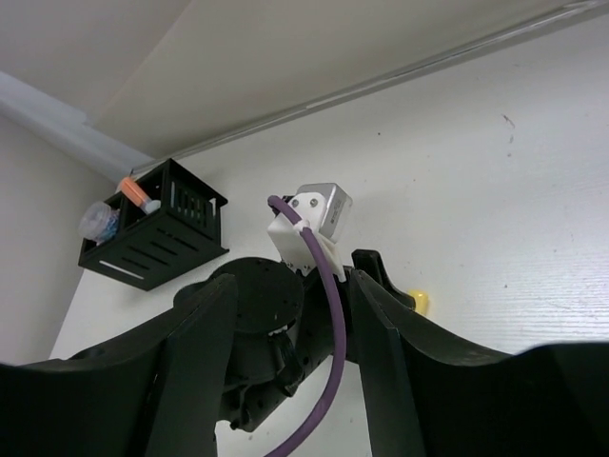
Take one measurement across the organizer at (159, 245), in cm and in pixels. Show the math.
Actual size ≈ 22.5 cm
Edge pixels: (94, 271), (217, 193)
Size in pixels = sqrt((217 - 94)^2 + (271 - 193)^2) = 146 px
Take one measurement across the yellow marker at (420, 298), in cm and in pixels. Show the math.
Actual size ≈ 2.6 cm
Edge pixels: (416, 289), (426, 313)
Size in pixels = sqrt((426 - 416)^2 + (313 - 289)^2) = 26 px
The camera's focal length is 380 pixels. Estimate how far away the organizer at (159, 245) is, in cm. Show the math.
Distance from the camera = focal length * actual size / size in pixels = 380 * 22.5 / 146 = 58.6 cm
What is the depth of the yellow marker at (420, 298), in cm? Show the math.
Distance from the camera = focal length * actual size / size in pixels = 380 * 2.6 / 26 = 38.0 cm
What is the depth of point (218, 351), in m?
0.114
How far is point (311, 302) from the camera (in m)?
0.277
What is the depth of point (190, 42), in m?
0.587
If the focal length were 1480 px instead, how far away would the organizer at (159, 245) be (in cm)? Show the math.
Distance from the camera = focal length * actual size / size in pixels = 1480 * 22.5 / 146 = 228.1 cm
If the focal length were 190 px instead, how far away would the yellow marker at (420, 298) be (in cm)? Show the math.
Distance from the camera = focal length * actual size / size in pixels = 190 * 2.6 / 26 = 19.0 cm
